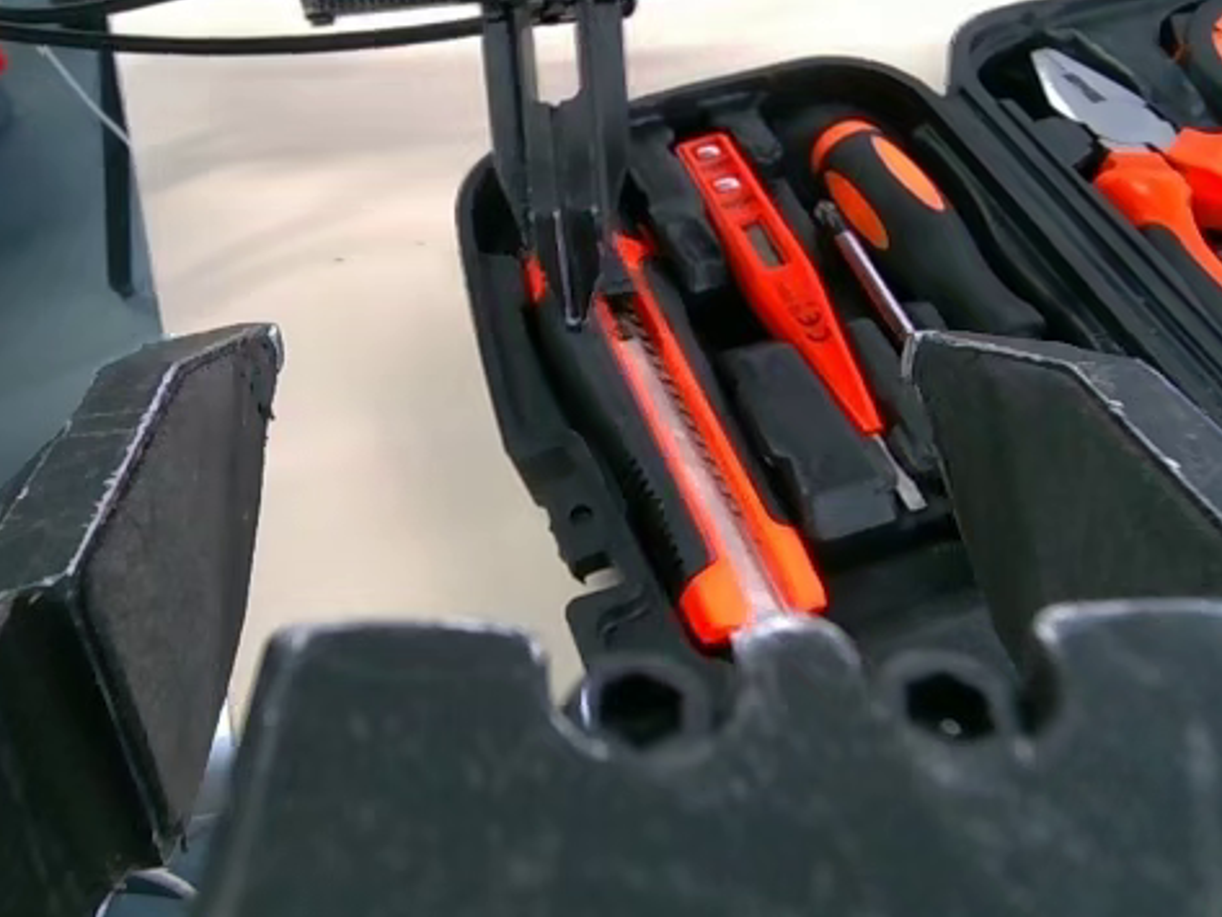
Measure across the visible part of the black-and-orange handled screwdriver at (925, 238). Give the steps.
Physical span: about 2.2 cm
Edges: (886, 271), (956, 214)
Span in the image = sqrt((956 - 886)^2 + (271 - 214)^2) = 90 px
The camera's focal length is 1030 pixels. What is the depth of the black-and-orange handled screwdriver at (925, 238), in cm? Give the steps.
Distance = focal length * physical span / span in the image = 1030 * 2.2 / 90 = 25.2 cm
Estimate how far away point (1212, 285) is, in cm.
23.3
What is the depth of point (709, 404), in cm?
23.0
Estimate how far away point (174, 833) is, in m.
0.068
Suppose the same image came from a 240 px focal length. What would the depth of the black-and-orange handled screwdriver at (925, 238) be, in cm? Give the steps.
Distance = focal length * physical span / span in the image = 240 * 2.2 / 90 = 5.9 cm
